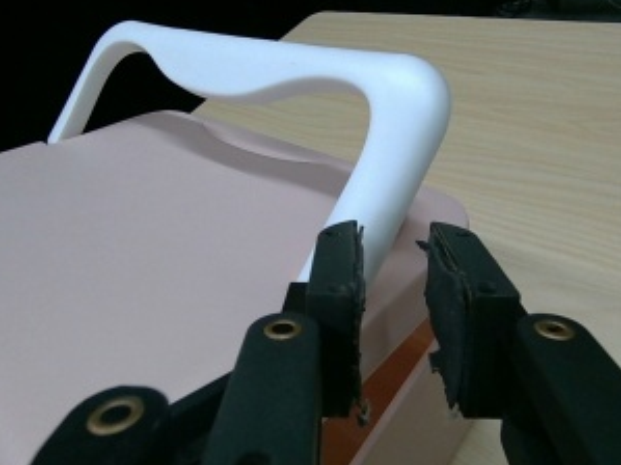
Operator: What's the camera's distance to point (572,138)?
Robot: about 36.1cm
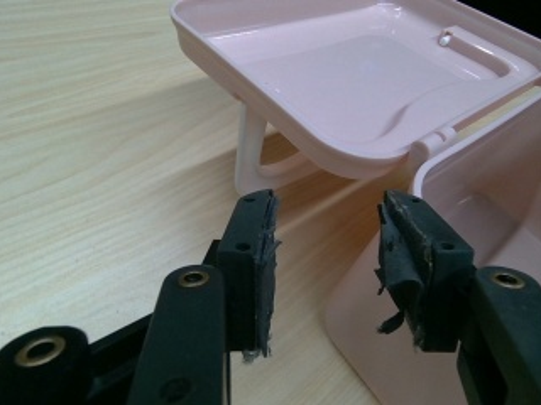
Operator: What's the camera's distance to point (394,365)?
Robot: about 16.9cm
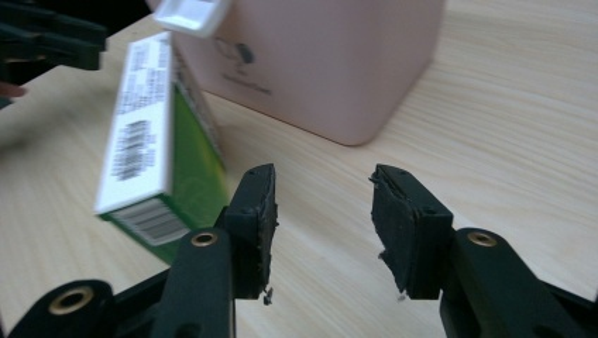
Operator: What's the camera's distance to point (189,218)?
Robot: about 13.7cm
